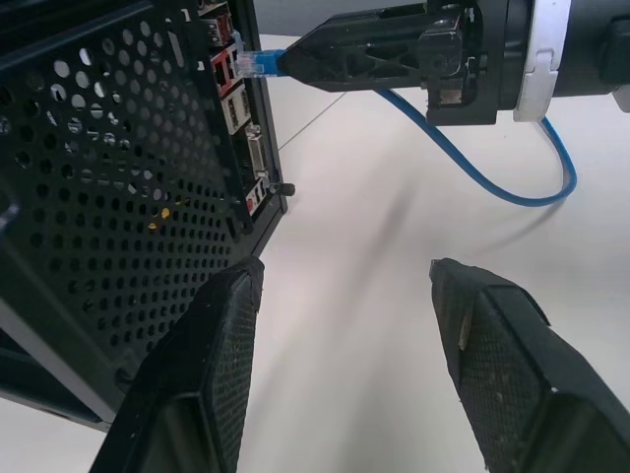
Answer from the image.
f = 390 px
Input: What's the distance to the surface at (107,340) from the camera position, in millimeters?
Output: About 141 millimeters
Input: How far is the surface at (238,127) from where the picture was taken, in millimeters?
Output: About 223 millimeters
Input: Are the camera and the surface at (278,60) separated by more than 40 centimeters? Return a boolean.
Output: False
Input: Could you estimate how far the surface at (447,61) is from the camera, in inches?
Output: About 5.7 inches
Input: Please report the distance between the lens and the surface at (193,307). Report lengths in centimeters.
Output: About 7.4 centimeters
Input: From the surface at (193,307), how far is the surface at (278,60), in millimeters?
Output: About 154 millimeters
